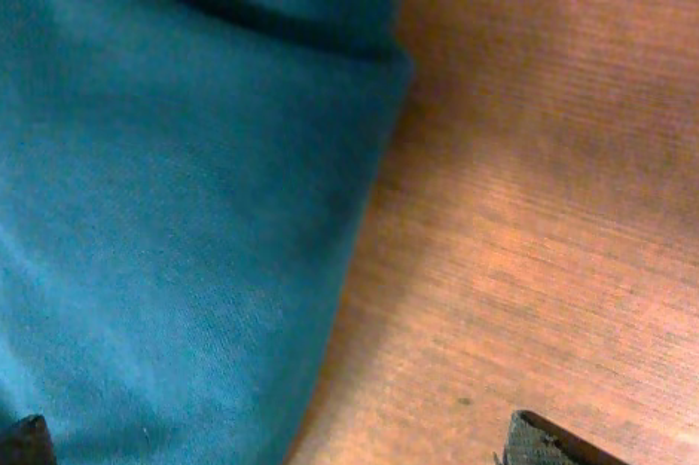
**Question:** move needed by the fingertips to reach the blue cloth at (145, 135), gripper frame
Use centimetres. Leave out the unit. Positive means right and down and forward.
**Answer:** -2.9, -5.2, 3.4

